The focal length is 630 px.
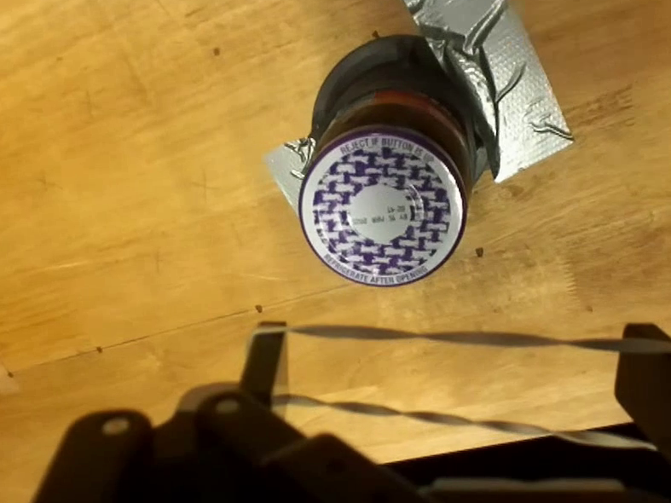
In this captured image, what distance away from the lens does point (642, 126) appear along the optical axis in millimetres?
340

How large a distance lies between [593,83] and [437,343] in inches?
7.34

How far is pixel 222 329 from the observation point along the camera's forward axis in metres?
0.442

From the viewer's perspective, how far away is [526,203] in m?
0.368

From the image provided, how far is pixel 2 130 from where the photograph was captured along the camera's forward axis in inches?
15.86

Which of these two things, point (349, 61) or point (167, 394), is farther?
point (167, 394)

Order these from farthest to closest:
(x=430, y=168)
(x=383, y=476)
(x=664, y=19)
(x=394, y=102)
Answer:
(x=664, y=19)
(x=394, y=102)
(x=430, y=168)
(x=383, y=476)

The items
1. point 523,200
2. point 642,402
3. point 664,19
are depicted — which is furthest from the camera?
point 523,200

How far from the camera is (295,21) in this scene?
0.346 meters

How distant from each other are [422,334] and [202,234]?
0.160 meters

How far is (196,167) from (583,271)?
24.7cm

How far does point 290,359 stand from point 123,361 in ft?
0.426

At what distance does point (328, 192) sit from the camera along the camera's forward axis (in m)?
0.235

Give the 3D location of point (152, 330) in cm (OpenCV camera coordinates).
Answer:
(-13.3, 5.7, 45.2)

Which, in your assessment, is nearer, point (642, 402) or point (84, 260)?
point (642, 402)

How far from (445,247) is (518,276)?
6.49 inches

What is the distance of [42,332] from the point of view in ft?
1.539

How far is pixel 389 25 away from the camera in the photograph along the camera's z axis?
13.31 inches

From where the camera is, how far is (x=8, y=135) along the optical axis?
0.403m

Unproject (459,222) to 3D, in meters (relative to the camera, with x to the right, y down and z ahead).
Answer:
(0.047, -0.011, 0.234)

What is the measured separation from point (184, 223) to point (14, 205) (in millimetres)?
121

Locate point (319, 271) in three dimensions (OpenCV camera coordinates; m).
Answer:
(-0.011, 0.013, 0.410)

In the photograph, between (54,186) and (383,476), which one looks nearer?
(383,476)
